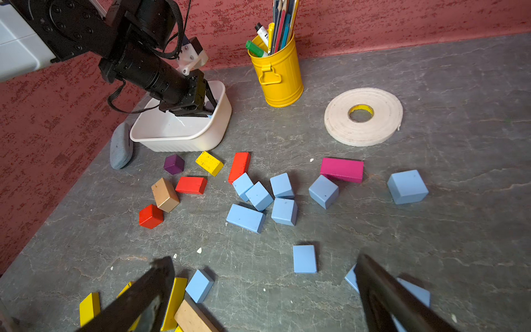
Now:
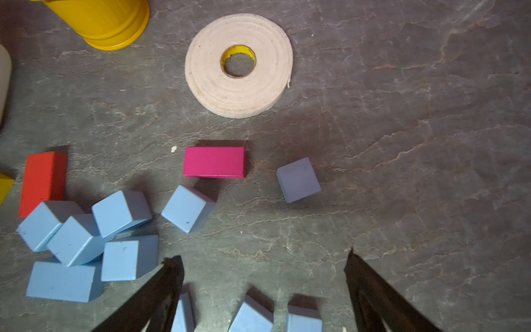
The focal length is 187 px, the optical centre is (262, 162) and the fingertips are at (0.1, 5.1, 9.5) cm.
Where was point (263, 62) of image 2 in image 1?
[379, 114]
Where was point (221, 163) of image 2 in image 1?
[346, 169]
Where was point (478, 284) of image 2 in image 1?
out of view
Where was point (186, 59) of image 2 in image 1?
[325, 111]
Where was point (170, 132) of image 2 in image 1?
[310, 150]
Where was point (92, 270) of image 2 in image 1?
[261, 215]
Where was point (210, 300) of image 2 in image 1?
[330, 257]
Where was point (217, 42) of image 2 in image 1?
[346, 103]
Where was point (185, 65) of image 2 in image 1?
[324, 115]
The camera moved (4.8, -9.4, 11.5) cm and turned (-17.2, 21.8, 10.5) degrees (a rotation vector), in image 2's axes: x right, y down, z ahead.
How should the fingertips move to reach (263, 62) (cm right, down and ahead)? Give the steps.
In image 1: (379, 114)
Lens distortion: small
Corrected for the turn = (379, 114) rotated by (17.2, -21.8, -10.5) degrees = (290, 44)
Parallax in x = 290 − 263 = 27 px
Pixels from centre = 290 − 262 = 28 px
Depth = (focal length × move right − pixels from centre × move ahead) ÷ parallax = (187 × 4.8 − 28 × 11.5) ÷ 27 = (897.6 − 322) ÷ 27 = 575.6 ÷ 27 = 21.3 cm
Right of the camera ≈ 0.2 cm
Down from the camera ≈ -10.6 cm
From the fingertips = (right, down, depth) − fingertips = (0.2, -10.6, 21.3) − (0.1, 5.1, 9.5) = (0.1, -15.7, 11.8) cm
Between the fingers? no
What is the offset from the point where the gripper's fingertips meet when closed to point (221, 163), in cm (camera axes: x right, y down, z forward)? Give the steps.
In image 1: (346, 169)
Lens distortion: small
Corrected for the turn = (346, 169) rotated by (17.2, -21.8, -10.5) degrees = (266, 105)
Parallax in y = 105 − 163 = -58 px
Pixels from centre = 105 − 162 = -57 px
Depth = (focal length × move down − pixels from centre × move ahead) ÷ parallax = (187 × (-9.4) − (-57) × 11.5) ÷ (-58) = (-1757.8 − (-655.5)) ÷ (-58) = -1102.3 ÷ (-58) = 19.0 cm
Right of the camera = (x − centre x) × depth ÷ focal length = (221 − 262) × 19.0 ÷ 187 = -4.2 cm
Down from the camera = (y − centre y) × depth ÷ focal length = (163 − 162) × 19.0 ÷ 187 = 0.1 cm
From the fingertips = (right, down, depth) − fingertips = (-4.2, 0.1, 19.0) − (0.1, 5.1, 9.5) = (-4.3, -5.0, 9.5) cm
Between the fingers? no
